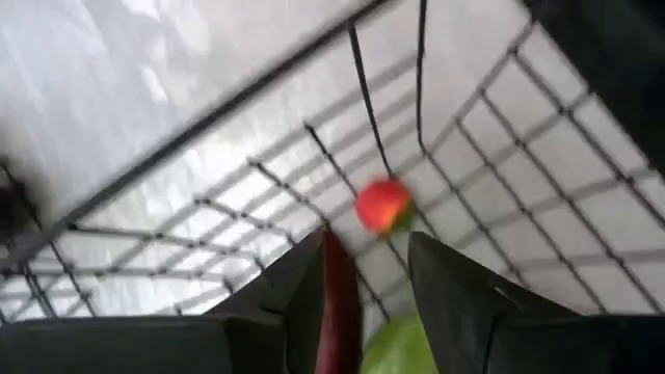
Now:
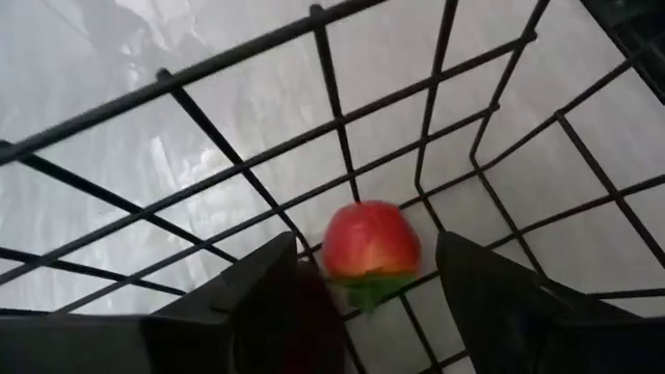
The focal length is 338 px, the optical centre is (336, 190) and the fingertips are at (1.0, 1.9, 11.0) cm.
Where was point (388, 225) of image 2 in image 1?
[391, 194]
